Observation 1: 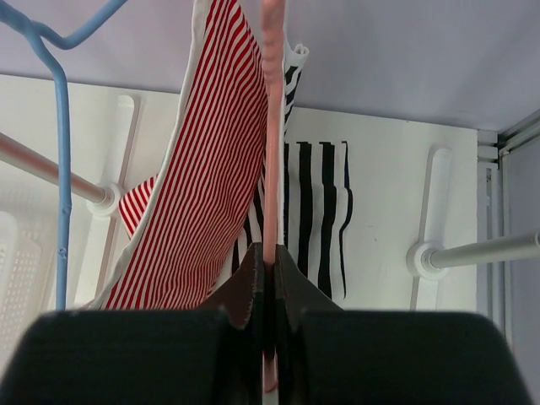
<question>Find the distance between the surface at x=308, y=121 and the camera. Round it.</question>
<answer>About 57 cm</answer>
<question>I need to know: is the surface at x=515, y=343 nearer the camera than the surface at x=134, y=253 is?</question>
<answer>Yes</answer>
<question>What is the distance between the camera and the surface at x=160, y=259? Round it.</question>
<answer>About 23 cm</answer>
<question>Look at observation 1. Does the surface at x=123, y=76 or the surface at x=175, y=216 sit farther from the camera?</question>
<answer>The surface at x=123, y=76</answer>
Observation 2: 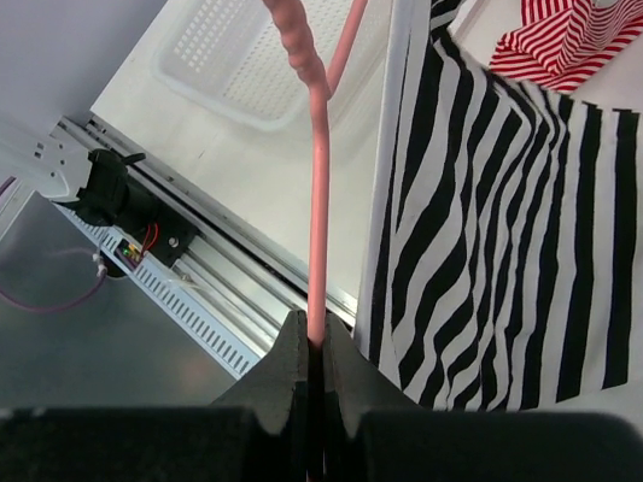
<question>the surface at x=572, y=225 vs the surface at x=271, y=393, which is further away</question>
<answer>The surface at x=572, y=225</answer>
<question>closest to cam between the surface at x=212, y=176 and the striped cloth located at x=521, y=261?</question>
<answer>The striped cloth located at x=521, y=261</answer>
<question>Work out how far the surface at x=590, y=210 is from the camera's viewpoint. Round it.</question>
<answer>About 49 cm</answer>
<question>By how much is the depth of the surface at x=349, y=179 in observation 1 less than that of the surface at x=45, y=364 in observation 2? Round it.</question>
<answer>15 cm</answer>
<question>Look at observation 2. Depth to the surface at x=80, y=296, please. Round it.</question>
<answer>About 71 cm</answer>
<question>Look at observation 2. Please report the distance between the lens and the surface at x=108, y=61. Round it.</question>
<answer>About 86 cm</answer>
